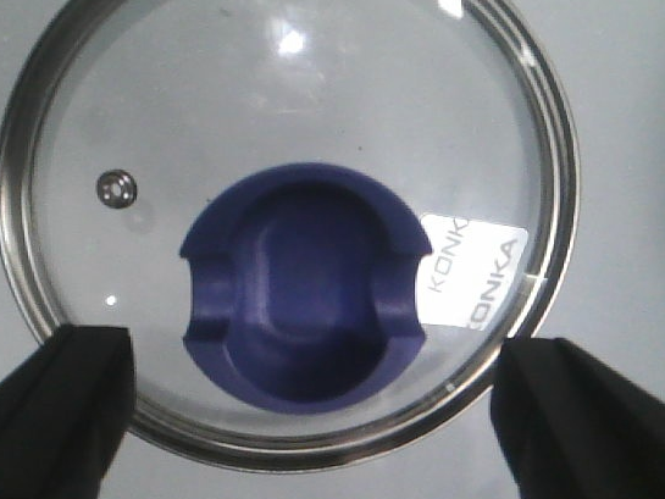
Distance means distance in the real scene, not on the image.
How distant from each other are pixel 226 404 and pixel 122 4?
0.131m

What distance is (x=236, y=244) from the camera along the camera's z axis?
13.1cm

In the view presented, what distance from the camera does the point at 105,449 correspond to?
0.292ft

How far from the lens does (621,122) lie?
0.629 ft

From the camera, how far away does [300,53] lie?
0.569ft

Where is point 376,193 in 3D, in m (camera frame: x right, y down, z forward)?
(0.010, -0.012, 0.131)

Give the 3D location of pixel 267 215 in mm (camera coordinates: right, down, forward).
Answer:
(-14, -8, 132)

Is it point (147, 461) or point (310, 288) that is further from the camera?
point (147, 461)

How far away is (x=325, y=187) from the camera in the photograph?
0.130 m

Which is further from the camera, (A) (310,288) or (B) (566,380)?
(A) (310,288)

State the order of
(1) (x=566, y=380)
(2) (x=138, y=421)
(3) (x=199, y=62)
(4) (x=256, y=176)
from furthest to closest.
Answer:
(2) (x=138, y=421), (3) (x=199, y=62), (4) (x=256, y=176), (1) (x=566, y=380)

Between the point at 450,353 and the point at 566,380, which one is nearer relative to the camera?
the point at 566,380

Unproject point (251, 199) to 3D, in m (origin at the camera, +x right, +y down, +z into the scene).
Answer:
(-0.017, -0.011, 0.127)

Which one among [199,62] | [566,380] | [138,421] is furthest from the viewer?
[138,421]

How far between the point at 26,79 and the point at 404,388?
0.509ft

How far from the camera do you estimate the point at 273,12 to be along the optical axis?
6.66 inches

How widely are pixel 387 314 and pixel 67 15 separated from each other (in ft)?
0.386

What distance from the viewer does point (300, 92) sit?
0.581ft

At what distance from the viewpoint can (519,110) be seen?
0.186 metres

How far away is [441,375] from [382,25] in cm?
12.0

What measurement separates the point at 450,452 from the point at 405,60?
141mm

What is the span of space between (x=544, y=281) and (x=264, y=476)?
0.395 feet

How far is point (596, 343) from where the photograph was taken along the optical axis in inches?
8.57
